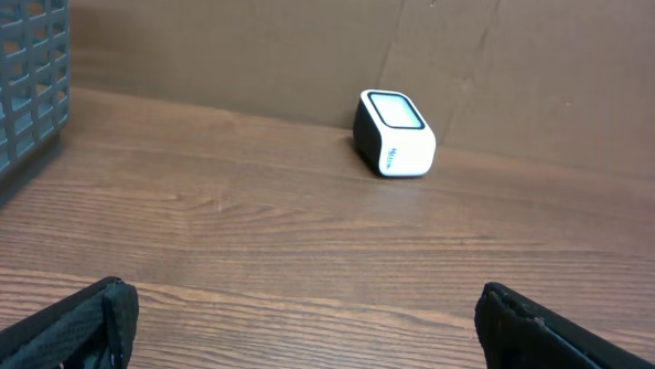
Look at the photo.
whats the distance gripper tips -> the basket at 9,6 around 0.331 m
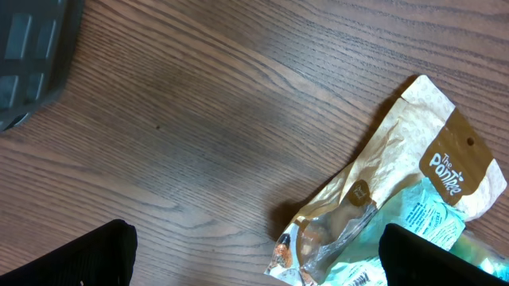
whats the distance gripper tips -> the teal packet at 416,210 around 0.164 m
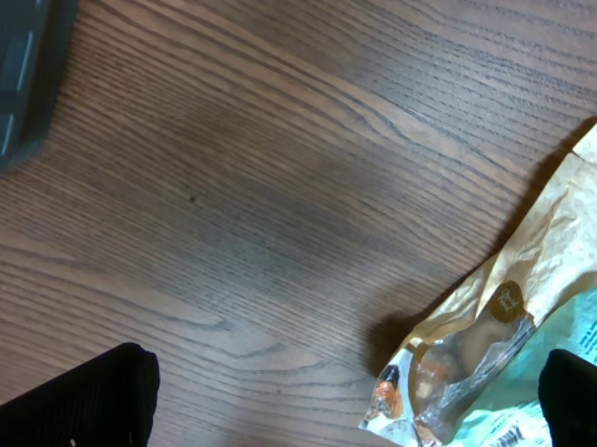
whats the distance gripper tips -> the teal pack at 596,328 around 0.164 m
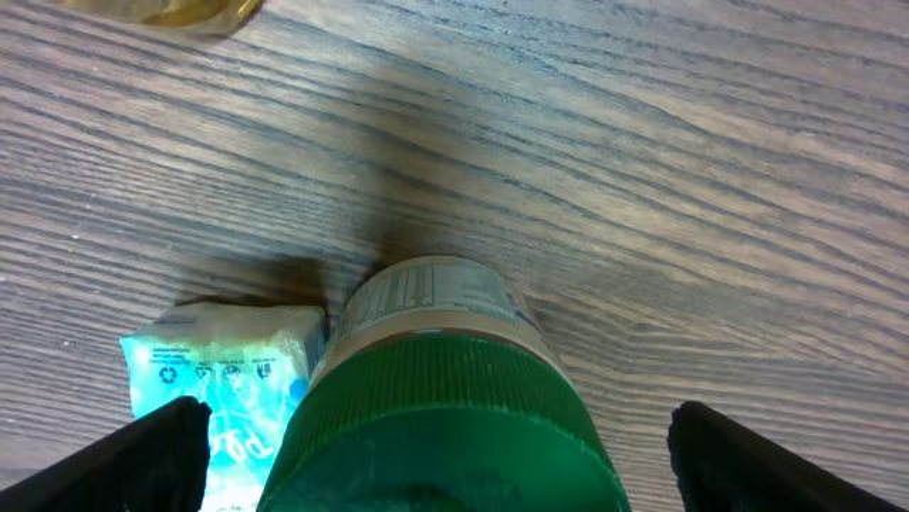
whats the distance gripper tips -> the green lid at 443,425 around 0.019 m
